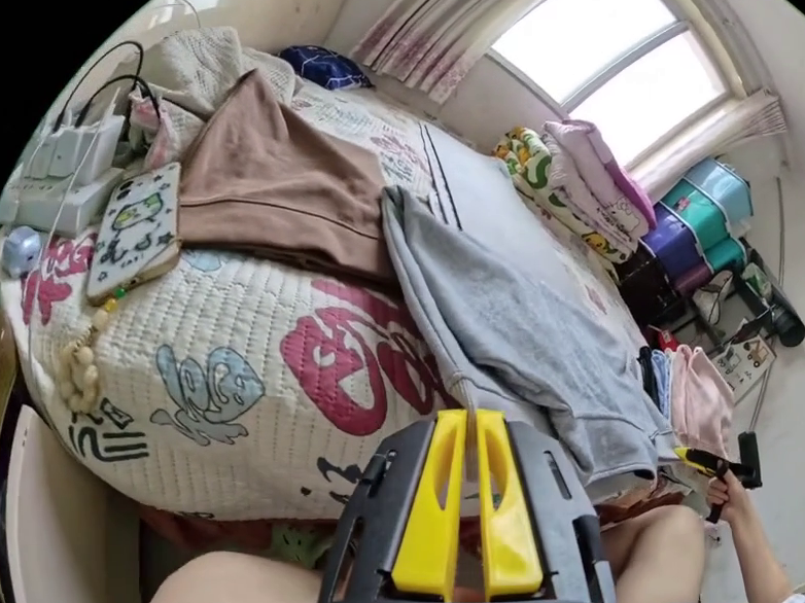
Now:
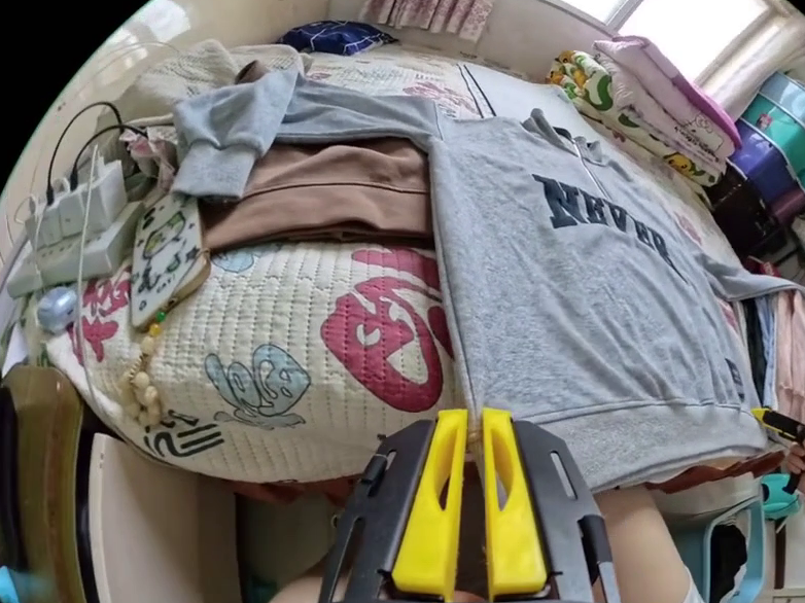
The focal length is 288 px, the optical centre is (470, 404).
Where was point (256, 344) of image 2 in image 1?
[215, 345]
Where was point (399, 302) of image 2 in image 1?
[353, 332]
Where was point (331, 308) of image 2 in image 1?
[292, 325]
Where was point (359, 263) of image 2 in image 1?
[318, 291]
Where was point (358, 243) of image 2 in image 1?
[317, 273]
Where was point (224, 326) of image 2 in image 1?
[184, 320]
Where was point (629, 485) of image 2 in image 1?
hidden
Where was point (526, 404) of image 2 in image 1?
hidden
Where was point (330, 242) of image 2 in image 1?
[293, 266]
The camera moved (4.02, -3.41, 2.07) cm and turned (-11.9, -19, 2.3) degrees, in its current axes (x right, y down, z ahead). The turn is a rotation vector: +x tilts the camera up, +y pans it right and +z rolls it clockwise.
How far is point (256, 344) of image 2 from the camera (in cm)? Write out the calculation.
Match in image 1: (215, 345)
Lens distortion: too large to triangulate
Estimated depth: about 21.7 cm
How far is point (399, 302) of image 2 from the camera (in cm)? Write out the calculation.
Match in image 1: (353, 332)
Lens distortion: too large to triangulate
Estimated depth: about 28.7 cm
